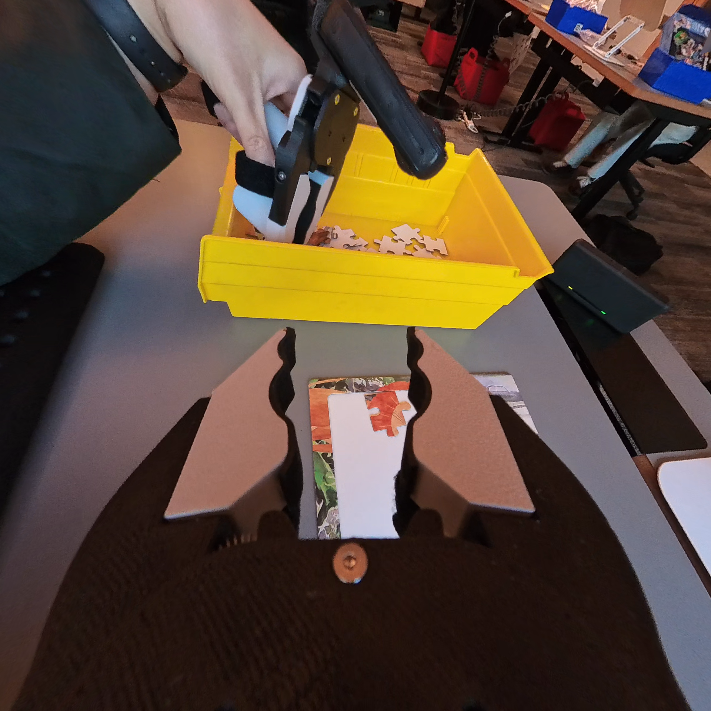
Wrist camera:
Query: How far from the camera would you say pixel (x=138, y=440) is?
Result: 21.6 centimeters or so.
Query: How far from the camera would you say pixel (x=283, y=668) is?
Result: 4.0 centimeters or so.
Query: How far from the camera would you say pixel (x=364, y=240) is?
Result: 38.0 centimeters or so.
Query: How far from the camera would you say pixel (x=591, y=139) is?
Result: 216.8 centimeters or so.
